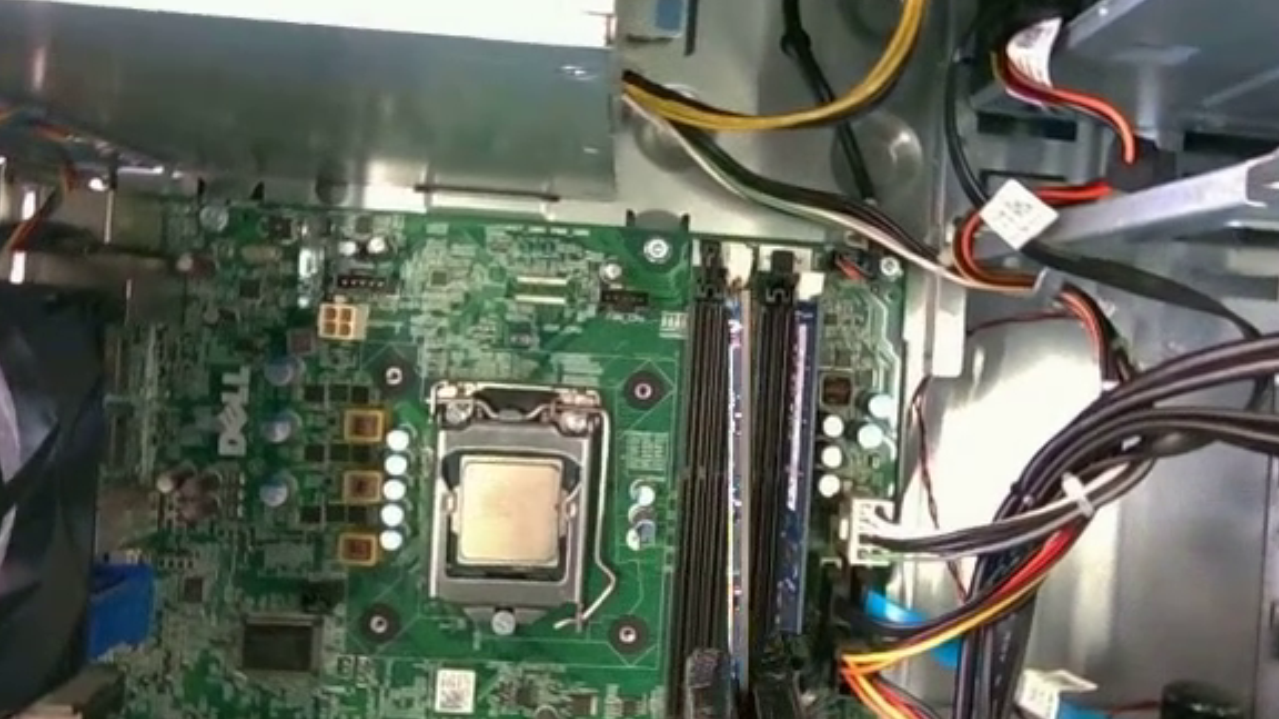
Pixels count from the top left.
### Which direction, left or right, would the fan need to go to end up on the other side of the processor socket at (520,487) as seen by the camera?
Right.

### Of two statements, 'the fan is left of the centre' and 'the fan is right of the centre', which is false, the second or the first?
The second.

